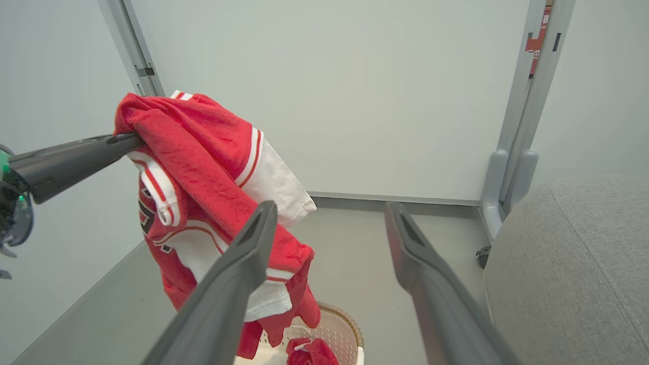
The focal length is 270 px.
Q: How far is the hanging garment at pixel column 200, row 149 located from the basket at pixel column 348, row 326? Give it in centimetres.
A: Around 36.5 centimeters, point to point.
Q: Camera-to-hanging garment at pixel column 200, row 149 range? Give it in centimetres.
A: I'd say 18.1 centimeters.
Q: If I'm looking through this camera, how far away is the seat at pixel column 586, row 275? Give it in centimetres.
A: About 26.5 centimeters.
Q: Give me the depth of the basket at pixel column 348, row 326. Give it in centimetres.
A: The camera is 42.0 centimeters from the basket at pixel column 348, row 326.
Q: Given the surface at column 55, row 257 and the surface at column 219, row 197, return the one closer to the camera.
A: Going with the surface at column 219, row 197.
